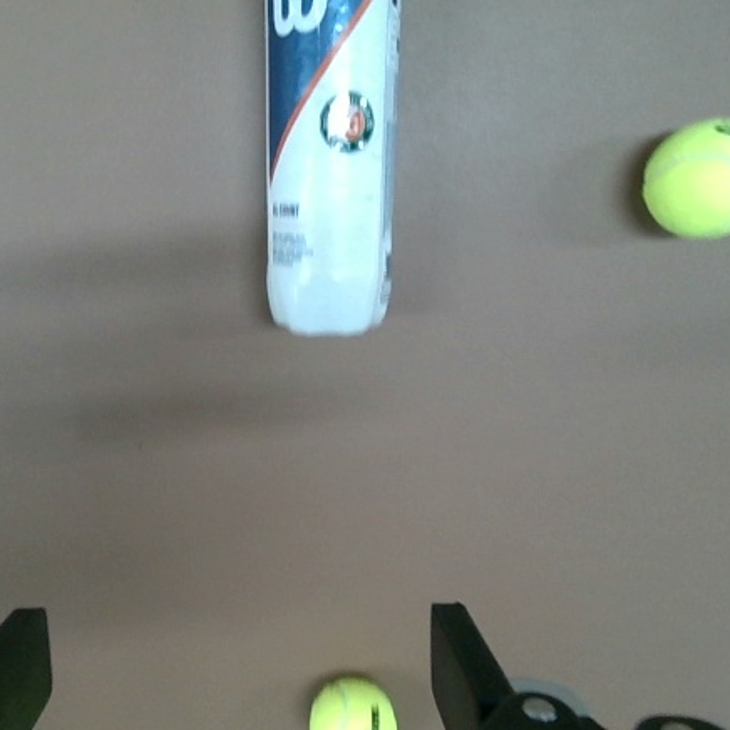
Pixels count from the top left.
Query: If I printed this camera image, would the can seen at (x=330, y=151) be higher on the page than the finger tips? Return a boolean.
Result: True.
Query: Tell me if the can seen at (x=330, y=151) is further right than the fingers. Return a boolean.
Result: true
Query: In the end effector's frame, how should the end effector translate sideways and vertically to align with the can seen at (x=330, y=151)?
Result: You'd move 0.04 meters to the right and 0.16 meters up.
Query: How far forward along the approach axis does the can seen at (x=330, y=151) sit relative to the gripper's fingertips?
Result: The can seen at (x=330, y=151) is 0.20 meters ahead.
